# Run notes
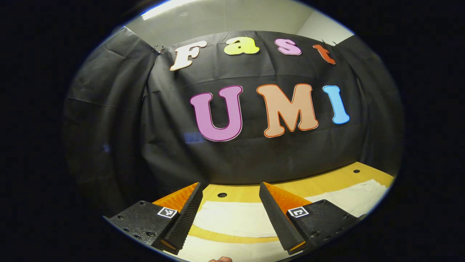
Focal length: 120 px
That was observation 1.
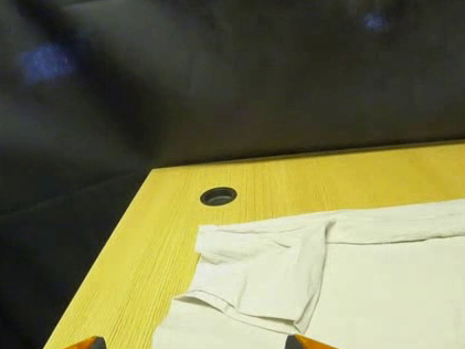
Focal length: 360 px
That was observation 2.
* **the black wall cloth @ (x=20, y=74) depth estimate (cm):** 45.7
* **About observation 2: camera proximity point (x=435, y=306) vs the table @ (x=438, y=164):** point (x=435, y=306)
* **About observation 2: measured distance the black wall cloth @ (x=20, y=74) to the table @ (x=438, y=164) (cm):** 68.0
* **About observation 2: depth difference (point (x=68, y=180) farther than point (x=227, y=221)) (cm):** 11.7
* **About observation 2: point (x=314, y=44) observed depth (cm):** 49.2
